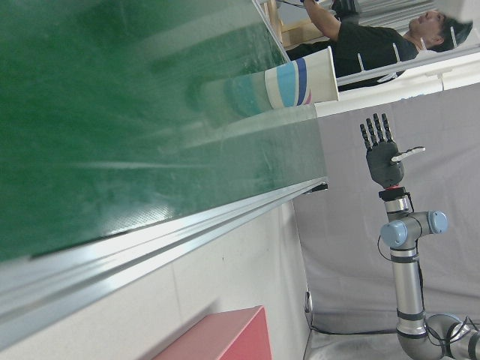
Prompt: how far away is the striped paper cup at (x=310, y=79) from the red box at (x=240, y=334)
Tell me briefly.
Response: Close to 45.1 cm.

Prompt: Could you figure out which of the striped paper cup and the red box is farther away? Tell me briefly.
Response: The red box is further away.

